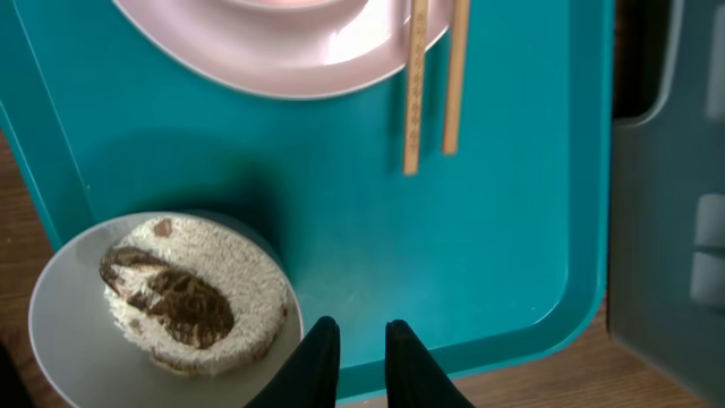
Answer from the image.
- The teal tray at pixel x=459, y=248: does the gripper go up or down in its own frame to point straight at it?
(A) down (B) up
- A
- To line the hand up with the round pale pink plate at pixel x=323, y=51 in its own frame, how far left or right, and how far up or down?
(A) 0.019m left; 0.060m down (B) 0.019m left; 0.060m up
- B
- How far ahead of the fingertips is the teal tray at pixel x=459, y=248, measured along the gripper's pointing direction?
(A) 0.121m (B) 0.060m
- A
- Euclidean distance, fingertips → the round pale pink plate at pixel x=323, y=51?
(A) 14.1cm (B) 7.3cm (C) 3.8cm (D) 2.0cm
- A
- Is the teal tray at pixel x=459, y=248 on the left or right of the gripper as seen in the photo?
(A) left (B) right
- B
